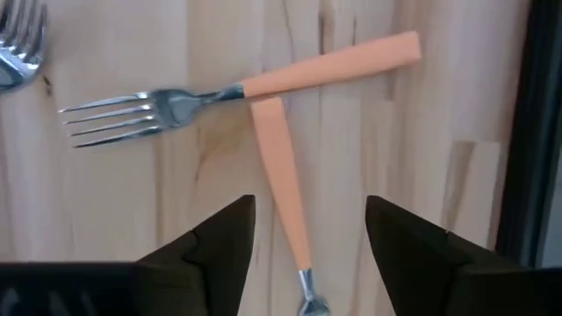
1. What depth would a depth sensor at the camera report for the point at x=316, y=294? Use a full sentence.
From where the picture was taken, the point at x=316, y=294 is about 19.9 cm away.
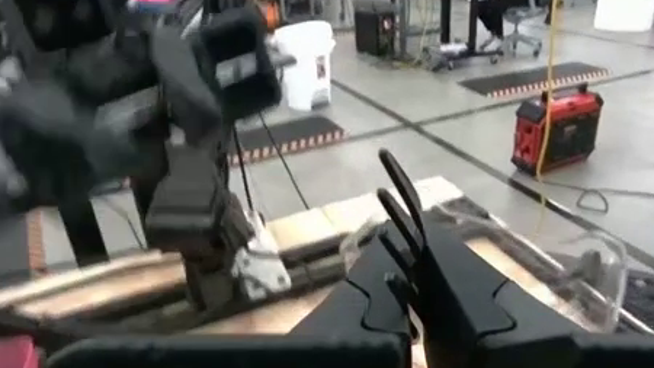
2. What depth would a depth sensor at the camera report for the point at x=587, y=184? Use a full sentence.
From where the picture was taken, the point at x=587, y=184 is about 232.5 cm away.
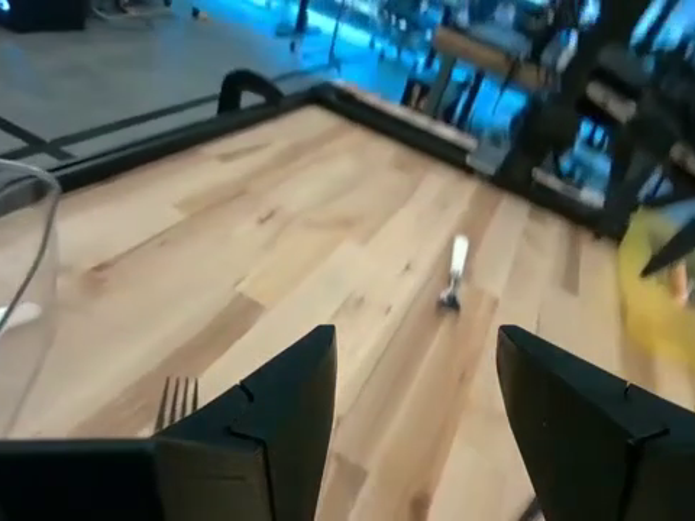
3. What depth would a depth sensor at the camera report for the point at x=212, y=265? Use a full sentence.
From where the picture was taken, the point at x=212, y=265 is about 42.3 cm away.
